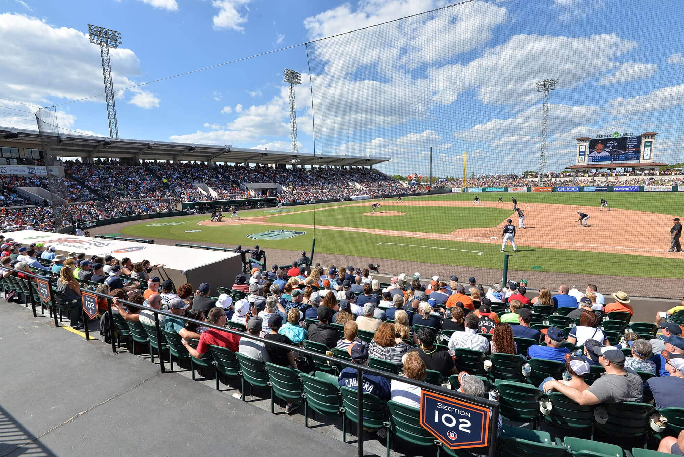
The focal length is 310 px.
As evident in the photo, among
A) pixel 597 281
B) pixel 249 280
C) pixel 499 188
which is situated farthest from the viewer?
pixel 499 188

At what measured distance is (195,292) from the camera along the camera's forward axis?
30.6 feet

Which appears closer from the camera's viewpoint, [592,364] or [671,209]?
[592,364]

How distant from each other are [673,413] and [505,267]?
7503 millimetres

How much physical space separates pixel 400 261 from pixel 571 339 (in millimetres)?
10843

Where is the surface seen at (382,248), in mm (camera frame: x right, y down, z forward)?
(2478, 1223, 19297)

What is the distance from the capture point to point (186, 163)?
60.1 m

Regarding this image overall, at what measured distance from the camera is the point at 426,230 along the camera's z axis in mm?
24297

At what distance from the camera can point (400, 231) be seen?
24406 millimetres

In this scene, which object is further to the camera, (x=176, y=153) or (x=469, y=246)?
(x=176, y=153)

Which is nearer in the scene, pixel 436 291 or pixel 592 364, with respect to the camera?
pixel 592 364

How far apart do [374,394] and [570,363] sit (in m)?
2.21

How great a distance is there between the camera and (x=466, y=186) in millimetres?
70312

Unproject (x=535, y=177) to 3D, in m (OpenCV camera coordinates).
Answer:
(35.20, -9.23, 57.06)

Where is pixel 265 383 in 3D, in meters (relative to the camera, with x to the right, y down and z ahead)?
(-1.02, 2.08, 4.18)

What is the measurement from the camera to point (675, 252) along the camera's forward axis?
51.7ft

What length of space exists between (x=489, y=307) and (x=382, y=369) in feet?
9.63

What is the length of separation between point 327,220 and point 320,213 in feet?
20.7

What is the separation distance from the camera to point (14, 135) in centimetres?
3422

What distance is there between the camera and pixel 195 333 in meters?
4.74

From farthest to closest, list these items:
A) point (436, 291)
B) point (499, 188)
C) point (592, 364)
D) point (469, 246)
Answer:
point (499, 188), point (469, 246), point (436, 291), point (592, 364)

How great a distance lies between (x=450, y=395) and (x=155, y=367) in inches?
193

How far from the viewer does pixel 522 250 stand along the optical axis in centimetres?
1753
